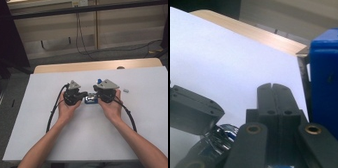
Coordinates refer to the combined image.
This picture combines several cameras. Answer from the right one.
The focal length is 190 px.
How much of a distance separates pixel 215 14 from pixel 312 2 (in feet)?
3.18

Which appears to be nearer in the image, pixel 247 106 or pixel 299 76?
pixel 247 106

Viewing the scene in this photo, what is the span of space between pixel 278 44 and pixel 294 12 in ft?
3.50

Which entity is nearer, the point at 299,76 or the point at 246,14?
the point at 299,76

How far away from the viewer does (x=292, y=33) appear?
141.3 cm

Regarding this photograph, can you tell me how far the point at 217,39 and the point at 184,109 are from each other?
0.756 ft

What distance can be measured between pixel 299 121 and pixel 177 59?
9.64 inches

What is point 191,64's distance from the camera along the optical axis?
26.4 cm

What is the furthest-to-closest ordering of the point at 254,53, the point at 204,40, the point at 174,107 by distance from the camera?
the point at 204,40, the point at 254,53, the point at 174,107

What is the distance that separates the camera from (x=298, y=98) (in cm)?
22.7

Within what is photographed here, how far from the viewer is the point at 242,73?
0.846ft

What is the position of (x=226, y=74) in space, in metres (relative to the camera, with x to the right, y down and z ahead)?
(-0.037, -0.013, 0.252)

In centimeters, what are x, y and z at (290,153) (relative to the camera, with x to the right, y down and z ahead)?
(1.4, 2.7, 7.1)

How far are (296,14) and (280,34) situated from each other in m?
0.20

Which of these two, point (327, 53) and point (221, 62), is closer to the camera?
point (327, 53)

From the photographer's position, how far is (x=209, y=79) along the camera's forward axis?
241mm

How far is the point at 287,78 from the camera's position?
0.844 ft

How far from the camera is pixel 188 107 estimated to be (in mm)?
121

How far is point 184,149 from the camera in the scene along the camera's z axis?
16.2 cm

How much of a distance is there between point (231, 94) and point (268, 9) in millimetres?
1337

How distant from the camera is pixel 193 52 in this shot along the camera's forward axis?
28.8 centimetres

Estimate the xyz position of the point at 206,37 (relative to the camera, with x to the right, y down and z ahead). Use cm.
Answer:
(-8.3, -8.2, 33.2)

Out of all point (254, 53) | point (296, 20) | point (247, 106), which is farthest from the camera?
point (296, 20)
